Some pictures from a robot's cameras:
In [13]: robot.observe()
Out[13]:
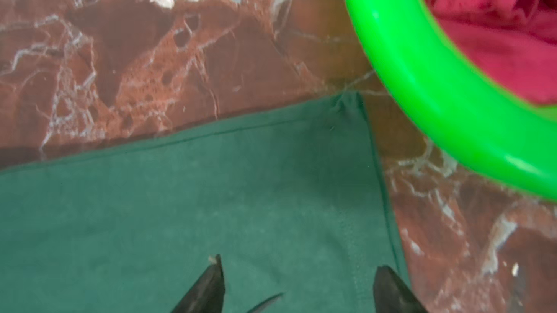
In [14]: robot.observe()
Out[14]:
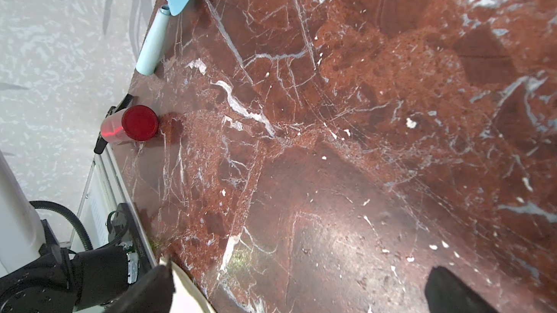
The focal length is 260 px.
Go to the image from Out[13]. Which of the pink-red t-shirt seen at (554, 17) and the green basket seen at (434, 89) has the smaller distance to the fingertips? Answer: the green basket
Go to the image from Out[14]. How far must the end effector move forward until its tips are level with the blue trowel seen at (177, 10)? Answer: 12.2 inches
